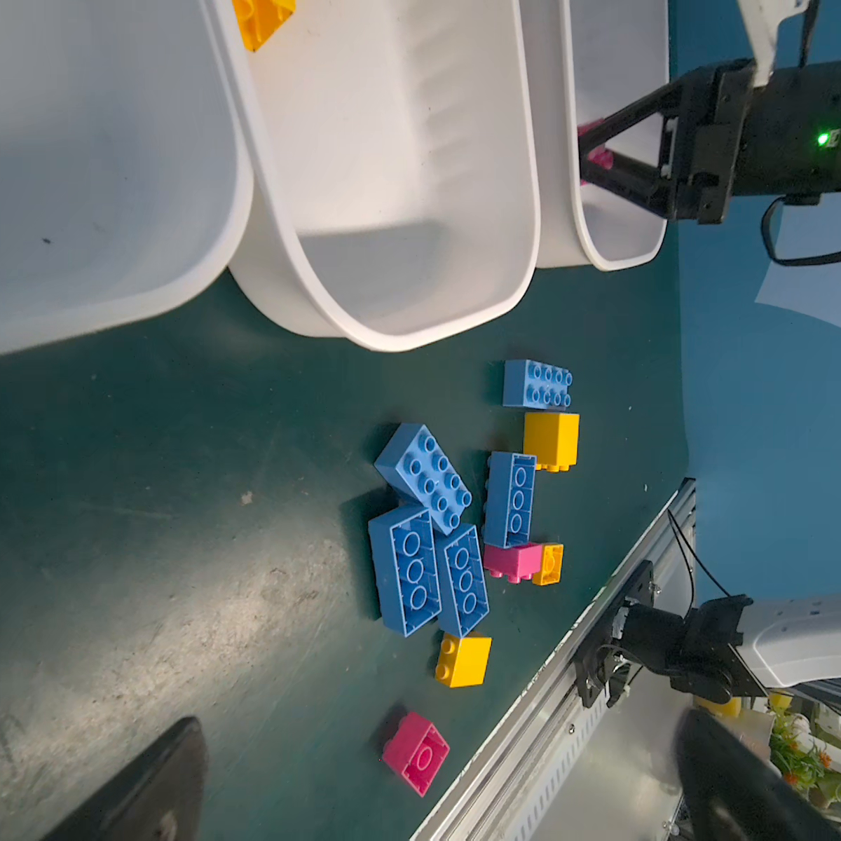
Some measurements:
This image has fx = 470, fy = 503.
Prompt: Suppose someone rolled the blue lego located at [414, 465] directly at the yellow brick located at [549, 427]. Would it head toward the left or right of the photo?
Response: right

Prompt: If x increases rightward in the image, is the image x of the blue lego located at [414, 465] minus the image x of the yellow brick located at [549, 427] positive or negative?
Response: negative

